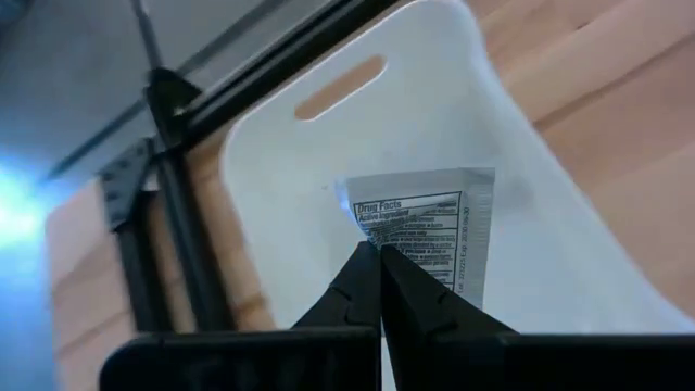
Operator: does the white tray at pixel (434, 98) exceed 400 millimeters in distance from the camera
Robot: no
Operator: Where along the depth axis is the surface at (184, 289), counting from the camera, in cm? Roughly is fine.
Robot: 27 centimeters
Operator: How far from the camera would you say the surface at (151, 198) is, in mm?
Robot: 285 millimeters
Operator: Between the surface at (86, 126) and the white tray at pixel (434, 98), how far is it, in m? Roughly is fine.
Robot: 1.93 meters
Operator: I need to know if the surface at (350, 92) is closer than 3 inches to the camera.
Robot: no
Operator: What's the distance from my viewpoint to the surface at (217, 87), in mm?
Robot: 281 millimeters
